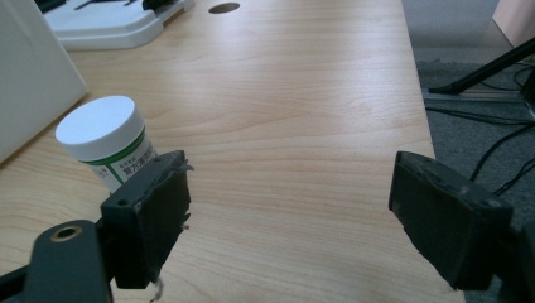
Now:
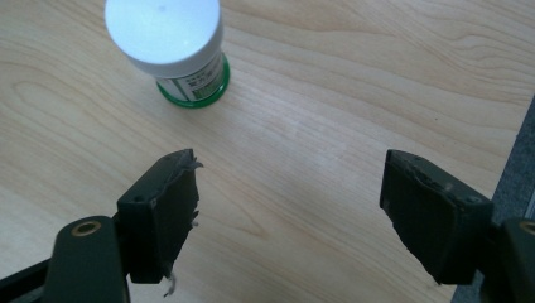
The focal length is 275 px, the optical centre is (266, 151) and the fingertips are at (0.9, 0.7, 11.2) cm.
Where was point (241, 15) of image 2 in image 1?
[176, 138]
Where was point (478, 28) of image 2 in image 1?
[359, 94]
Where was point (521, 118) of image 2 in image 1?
[427, 131]
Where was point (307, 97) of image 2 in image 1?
[237, 171]
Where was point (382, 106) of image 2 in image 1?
[304, 158]
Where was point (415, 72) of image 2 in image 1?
[323, 130]
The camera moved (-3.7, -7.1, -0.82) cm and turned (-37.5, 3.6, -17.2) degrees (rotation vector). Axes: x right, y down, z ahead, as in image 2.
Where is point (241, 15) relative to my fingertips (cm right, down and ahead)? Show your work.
In image 1: (176, 138)
Lens distortion: small
Corrected for the turn = (176, 138) rotated by (37.5, -3.6, 17.2) degrees = (165, -128)
Parallax in y = -128 - 15 = -143 px
Pixels from centre = -128 - 151 = -279 px
Depth = (focal length · move down - pixels from centre · move ahead) / parallax = (275 · (-7.1) - (-279) · (-0.82)) / (-143) = (-1952.5 - 228.78) / (-143) = -2181.28 / (-143) = 15.3 cm
Right of the camera = (x - centre x) · depth / focal length = (241 - 266) · 15.3 / 275 = -1.4 cm
Down from the camera = (y - centre y) · depth / focal length = (15 - 151) · 15.3 / 275 = -7.6 cm
From the fingertips = (right, down, depth) - fingertips = (-1.4, -7.6, 15.3) - (0.9, 0.7, 11.2) = (-2.3, -8.3, 4.1) cm
Would the fingertips close on that exact spot? no
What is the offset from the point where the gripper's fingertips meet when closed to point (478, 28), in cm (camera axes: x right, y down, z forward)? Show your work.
In image 1: (359, 94)
Lens distortion: small
Corrected for the turn = (359, 94) rotated by (37.5, -3.6, 17.2) degrees = (426, -107)
Parallax in y = -107 - 28 = -135 px
Pixels from centre = -107 - 151 = -258 px
Depth = (focal length · move down - pixels from centre · move ahead) / parallax = (275 · (-7.1) - (-258) · (-0.82)) / (-135) = (-1952.5 - 211.56) / (-135) = -2164.06 / (-135) = 16.0 cm
Right of the camera ≈ 12.5 cm
Down from the camera ≈ -7.2 cm
From the fingertips = (right, down, depth) - fingertips = (12.5, -7.2, 16.0) - (0.9, 0.7, 11.2) = (11.6, -7.9, 4.8) cm
Would the fingertips close on that exact spot? no
